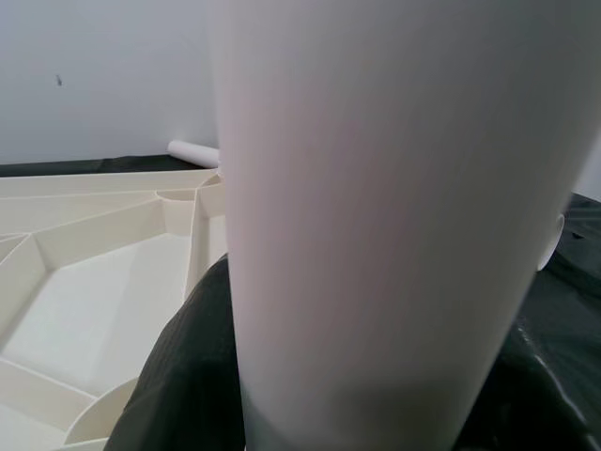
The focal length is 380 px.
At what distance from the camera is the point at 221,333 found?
5.9cm

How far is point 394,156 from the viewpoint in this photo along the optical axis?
0.043 m

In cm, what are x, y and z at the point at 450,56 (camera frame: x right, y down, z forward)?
(1.5, -1.7, 3.9)

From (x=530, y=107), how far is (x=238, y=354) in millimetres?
51

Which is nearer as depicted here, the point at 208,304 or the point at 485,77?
the point at 485,77

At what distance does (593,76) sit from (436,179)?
0.069 feet

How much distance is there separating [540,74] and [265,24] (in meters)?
0.030

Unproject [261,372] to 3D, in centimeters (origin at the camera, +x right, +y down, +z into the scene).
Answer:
(-0.6, 2.2, 5.5)

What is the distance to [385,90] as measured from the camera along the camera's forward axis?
0.040m

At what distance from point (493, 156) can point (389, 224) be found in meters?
0.014

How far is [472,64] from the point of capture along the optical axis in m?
0.039

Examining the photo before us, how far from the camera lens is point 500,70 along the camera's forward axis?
4.0 centimetres

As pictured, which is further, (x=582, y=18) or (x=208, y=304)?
(x=208, y=304)

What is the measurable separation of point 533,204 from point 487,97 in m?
0.017

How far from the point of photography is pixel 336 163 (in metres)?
0.044

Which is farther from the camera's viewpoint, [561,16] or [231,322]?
[231,322]

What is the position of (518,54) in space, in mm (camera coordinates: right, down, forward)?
(23, -18, 40)

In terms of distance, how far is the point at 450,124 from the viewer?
1.62 inches

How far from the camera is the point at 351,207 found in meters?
0.046

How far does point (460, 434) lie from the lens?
6.2 cm
